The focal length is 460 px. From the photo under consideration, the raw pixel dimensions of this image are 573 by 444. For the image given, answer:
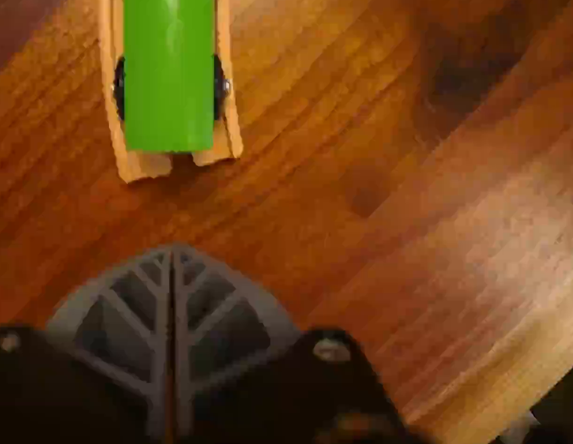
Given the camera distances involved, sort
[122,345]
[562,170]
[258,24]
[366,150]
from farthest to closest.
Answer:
[562,170] → [366,150] → [258,24] → [122,345]

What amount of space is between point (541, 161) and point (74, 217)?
173 millimetres

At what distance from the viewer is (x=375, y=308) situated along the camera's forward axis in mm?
184

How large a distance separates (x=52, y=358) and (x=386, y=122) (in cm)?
13.0

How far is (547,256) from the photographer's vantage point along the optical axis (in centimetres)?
19.6

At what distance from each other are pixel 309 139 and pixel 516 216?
3.43 inches

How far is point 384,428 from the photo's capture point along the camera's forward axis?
69mm

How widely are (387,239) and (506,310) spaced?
0.06 m

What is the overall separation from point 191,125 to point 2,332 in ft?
0.19

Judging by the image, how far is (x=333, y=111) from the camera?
0.517ft

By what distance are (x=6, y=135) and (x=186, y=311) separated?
9.3 centimetres

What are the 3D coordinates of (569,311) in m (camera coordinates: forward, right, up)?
(0.208, 0.121, -0.040)

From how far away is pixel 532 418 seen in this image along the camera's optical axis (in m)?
1.26

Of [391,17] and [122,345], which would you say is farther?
[391,17]

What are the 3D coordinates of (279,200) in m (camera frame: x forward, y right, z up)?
(0.163, -0.001, 0.007)

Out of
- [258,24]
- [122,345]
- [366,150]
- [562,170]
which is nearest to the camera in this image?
[122,345]

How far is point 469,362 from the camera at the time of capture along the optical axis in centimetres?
20.2

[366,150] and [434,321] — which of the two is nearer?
[366,150]

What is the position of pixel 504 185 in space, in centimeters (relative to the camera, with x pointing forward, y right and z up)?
(18.1, 8.1, 1.2)

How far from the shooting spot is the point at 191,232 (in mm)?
159

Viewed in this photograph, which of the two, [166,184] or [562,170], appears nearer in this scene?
[166,184]

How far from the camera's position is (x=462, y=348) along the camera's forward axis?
0.20 meters

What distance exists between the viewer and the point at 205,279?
0.10 meters
